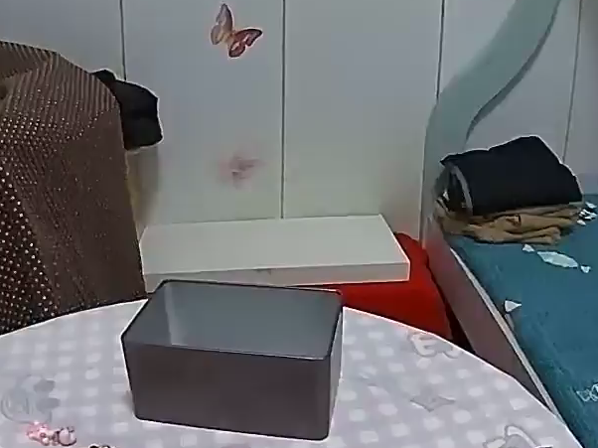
The estimated width of the grey box is 0.146 metres.
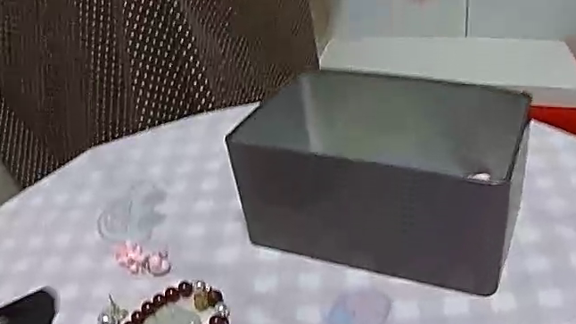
The estimated width of the box @ column 390, row 176 is 0.144 metres.
